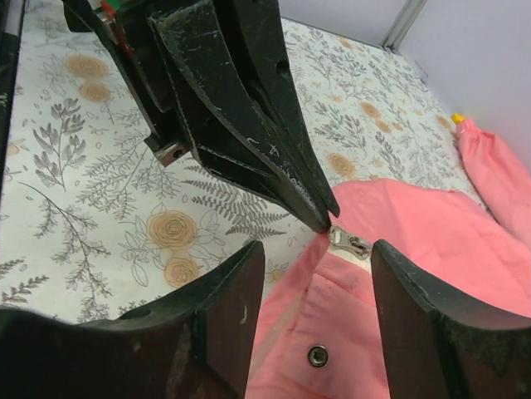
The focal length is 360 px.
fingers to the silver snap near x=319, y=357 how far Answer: I'd put it at 5.8 cm.
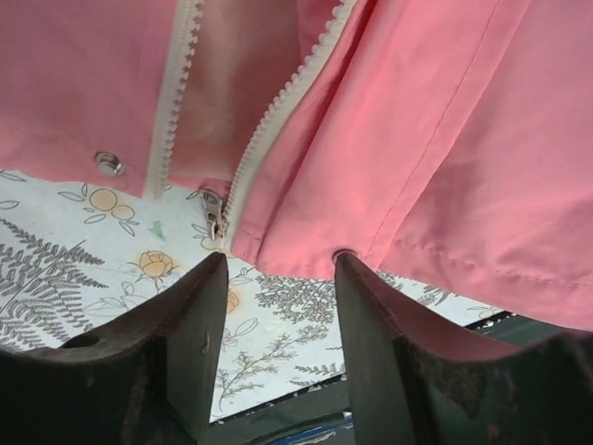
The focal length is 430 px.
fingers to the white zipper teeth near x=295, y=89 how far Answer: I'd put it at 6.1 cm.
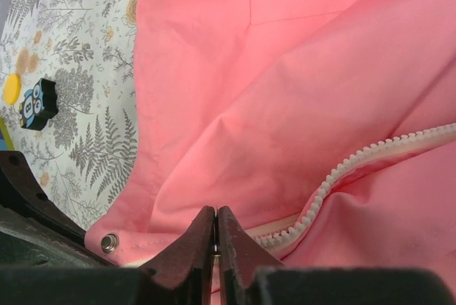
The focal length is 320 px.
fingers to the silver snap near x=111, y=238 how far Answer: I'd put it at 6.2 cm.
